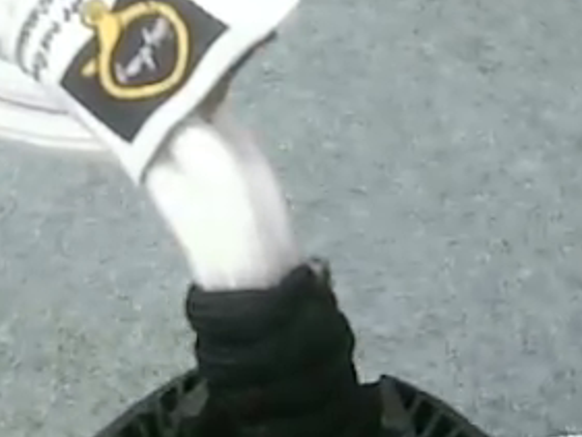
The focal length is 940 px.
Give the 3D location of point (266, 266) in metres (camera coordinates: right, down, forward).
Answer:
(-0.003, 0.006, 0.117)

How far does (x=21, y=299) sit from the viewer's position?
410 mm

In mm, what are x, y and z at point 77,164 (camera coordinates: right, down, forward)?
(-97, -25, 441)

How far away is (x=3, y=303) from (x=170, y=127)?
0.318 m

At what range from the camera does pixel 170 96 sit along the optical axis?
0.115 meters

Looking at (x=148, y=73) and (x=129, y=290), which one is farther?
(x=129, y=290)

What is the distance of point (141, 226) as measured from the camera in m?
0.420

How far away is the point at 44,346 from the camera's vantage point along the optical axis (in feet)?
1.304

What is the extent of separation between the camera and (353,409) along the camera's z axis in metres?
0.121

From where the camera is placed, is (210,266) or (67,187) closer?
(210,266)

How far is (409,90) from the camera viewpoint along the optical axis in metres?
0.439

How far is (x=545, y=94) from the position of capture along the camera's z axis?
42.8 cm

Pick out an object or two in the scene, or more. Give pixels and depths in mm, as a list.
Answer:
- bench (574, 156): 410 mm

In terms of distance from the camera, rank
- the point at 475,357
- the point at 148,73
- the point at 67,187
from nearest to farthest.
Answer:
the point at 148,73
the point at 475,357
the point at 67,187

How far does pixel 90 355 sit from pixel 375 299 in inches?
4.72

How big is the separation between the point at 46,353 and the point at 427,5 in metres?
0.241

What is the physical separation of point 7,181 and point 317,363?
35.3 centimetres

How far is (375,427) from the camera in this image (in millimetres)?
123
